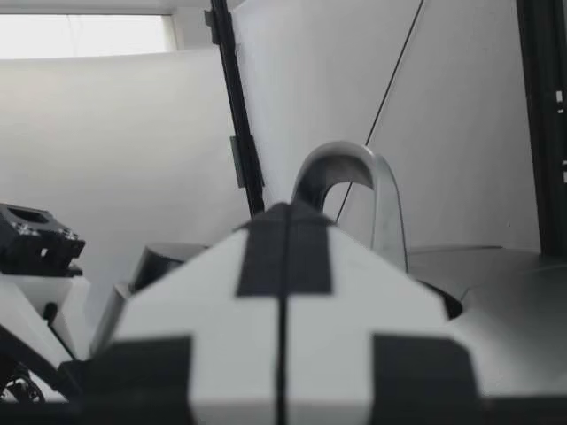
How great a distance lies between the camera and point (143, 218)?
2.974 ft

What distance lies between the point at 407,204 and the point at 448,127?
101 millimetres

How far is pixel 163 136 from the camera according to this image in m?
0.888

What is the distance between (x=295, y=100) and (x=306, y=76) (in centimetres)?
4.3

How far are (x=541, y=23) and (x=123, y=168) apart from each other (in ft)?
2.216

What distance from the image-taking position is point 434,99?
0.506 meters

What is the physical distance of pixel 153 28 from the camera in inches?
111.11

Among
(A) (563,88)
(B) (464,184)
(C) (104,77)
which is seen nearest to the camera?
(A) (563,88)

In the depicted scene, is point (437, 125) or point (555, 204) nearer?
point (555, 204)

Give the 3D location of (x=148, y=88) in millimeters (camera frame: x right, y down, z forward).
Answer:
(-205, -205, 876)

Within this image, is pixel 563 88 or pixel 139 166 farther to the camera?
pixel 139 166

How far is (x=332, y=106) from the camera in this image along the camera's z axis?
650 millimetres

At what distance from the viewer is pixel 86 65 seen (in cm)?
86.4

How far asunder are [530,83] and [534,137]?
0.119ft

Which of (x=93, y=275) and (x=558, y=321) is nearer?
(x=558, y=321)

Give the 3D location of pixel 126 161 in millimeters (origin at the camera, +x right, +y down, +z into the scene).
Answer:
(-244, -93, 891)

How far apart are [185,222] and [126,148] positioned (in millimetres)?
149

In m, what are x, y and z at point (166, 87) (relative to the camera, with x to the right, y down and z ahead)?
(-0.178, -0.208, 0.878)

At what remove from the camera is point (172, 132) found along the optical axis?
2.913 feet

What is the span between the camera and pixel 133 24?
9.119ft

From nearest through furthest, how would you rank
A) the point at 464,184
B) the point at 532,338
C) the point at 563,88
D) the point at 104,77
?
the point at 532,338, the point at 563,88, the point at 464,184, the point at 104,77

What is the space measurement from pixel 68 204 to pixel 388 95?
568 mm

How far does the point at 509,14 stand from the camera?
0.417 meters
